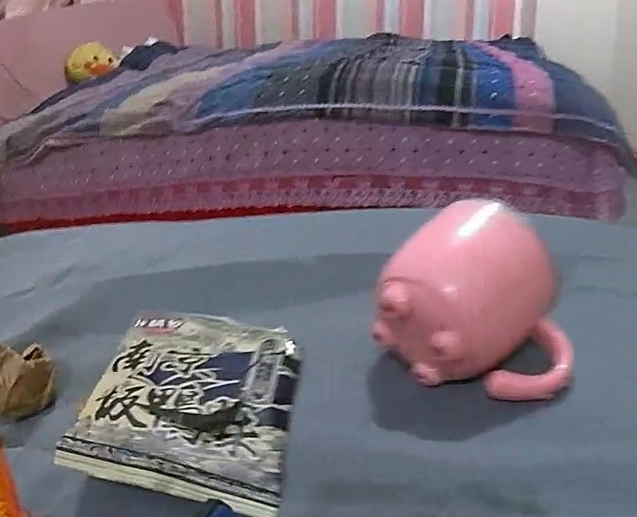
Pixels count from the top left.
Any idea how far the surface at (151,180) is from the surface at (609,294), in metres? roughly 1.200 metres
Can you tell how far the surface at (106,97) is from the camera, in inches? roughly 59.6 inches
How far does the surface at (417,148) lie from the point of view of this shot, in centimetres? roughly 106.1 centimetres
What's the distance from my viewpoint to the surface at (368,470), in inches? roughly 7.3 inches
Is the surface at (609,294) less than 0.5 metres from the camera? yes
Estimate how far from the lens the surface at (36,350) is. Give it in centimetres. roughly 25.0 centimetres
